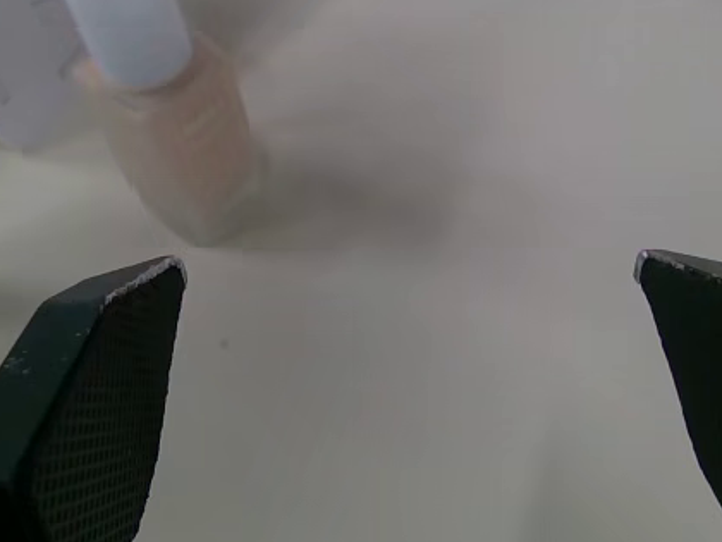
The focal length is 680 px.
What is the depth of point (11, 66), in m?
0.228
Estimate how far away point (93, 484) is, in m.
0.066
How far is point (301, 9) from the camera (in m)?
0.272
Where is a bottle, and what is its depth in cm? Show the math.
Location: (159, 86)
Edges: (85, 89), (195, 34)
Apparent span = √((195 - 85)² + (89 - 34)²) = 123 px
Real span ≈ 3.3 cm
Depth = focal length × real span / apparent span = 680 × 3.3 / 123 = 18.2 cm
